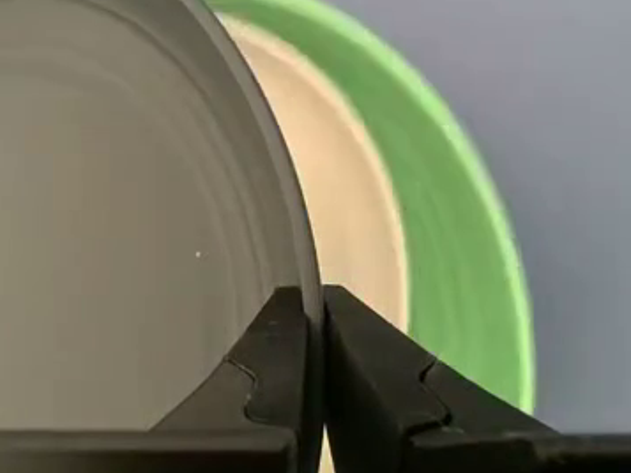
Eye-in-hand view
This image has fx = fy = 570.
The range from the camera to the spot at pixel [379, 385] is 2.8 inches.
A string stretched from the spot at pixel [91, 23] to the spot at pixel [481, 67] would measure 5.1 inches.
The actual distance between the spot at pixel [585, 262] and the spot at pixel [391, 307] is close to 2.4 inches.
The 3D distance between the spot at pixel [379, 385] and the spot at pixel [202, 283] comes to 2.4 inches.
